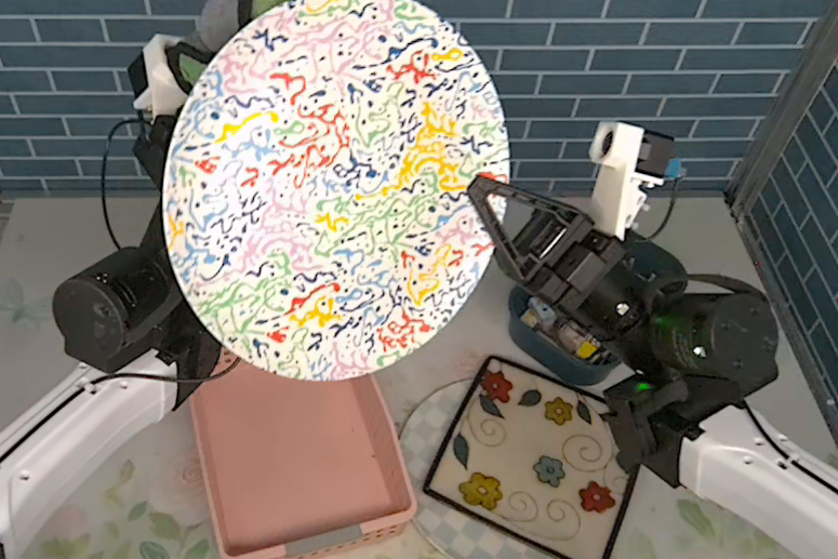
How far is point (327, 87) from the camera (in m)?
0.493
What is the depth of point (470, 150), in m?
0.557
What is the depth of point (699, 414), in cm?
57.9
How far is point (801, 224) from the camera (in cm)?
113.0
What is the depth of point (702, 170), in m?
1.240
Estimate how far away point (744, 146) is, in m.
1.213
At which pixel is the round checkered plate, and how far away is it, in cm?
(486, 545), 88.5 cm
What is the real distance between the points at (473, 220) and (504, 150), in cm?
5.3
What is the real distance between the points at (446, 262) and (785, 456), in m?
0.260
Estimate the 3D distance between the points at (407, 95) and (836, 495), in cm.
37.2
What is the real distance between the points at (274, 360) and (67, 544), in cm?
51.7
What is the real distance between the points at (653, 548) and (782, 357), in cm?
35.4
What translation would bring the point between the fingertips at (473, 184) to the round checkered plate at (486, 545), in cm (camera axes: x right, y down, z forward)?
6.9, 36.9, 31.6
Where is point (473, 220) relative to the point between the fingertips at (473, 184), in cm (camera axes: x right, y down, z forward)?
0.1, 2.5, 0.3
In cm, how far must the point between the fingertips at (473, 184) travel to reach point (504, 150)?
3.2
